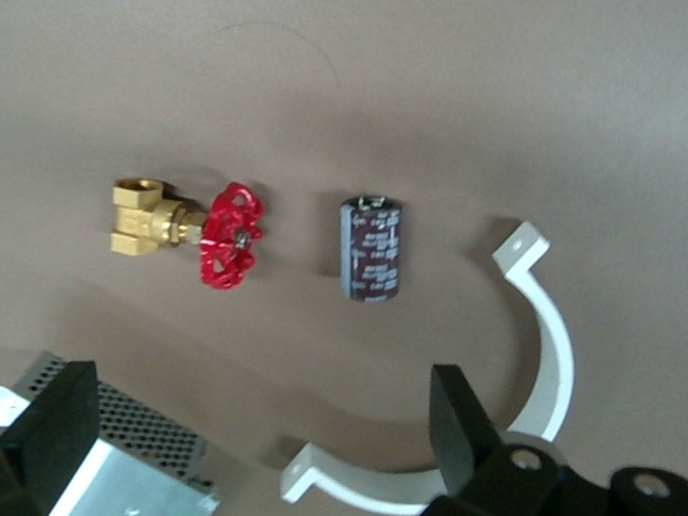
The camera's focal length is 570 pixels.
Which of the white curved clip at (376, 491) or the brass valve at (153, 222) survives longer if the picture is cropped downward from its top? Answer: the white curved clip
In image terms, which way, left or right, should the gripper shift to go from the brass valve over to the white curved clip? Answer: right
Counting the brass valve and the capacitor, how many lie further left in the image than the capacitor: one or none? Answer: one
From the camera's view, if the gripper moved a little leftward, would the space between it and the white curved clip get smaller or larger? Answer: larger
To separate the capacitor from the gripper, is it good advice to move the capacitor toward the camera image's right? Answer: yes
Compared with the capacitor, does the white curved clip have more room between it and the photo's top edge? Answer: yes
